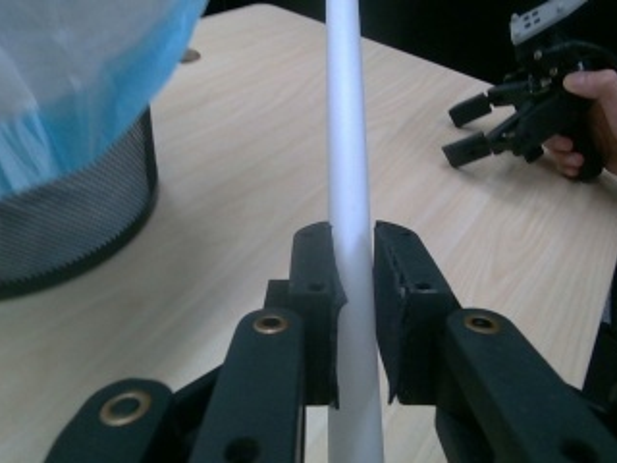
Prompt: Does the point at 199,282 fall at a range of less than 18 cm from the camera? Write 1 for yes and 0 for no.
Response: 0

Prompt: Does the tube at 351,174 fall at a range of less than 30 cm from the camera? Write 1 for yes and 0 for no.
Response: 1

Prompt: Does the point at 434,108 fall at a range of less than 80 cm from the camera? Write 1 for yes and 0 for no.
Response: 1

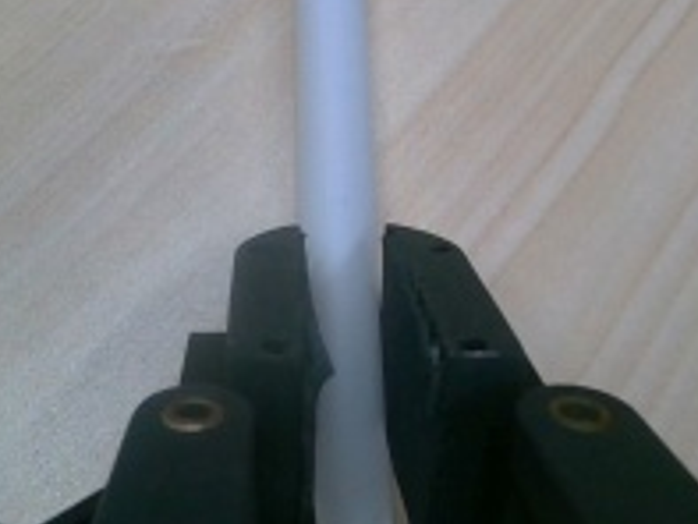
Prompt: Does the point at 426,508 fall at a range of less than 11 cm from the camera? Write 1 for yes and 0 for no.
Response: 1

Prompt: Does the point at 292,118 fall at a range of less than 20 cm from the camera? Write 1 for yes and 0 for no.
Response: 1

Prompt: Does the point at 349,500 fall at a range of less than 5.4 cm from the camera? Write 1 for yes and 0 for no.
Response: 0

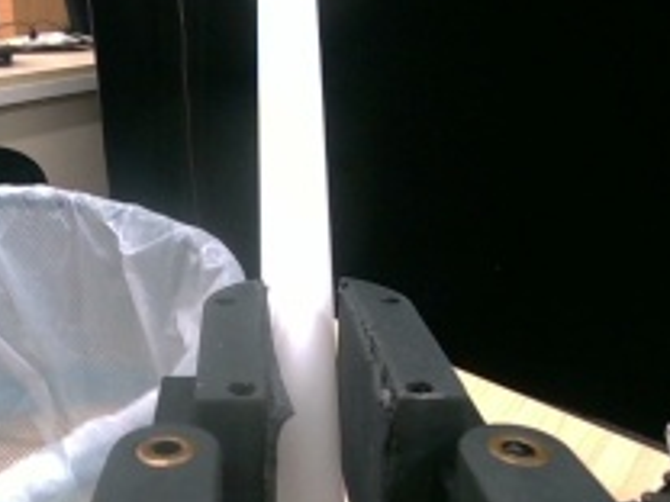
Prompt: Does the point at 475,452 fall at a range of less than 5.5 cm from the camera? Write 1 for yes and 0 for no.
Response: 0

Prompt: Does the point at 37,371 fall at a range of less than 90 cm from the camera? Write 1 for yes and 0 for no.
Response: 1

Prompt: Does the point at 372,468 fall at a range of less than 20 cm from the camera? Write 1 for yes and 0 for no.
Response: 1

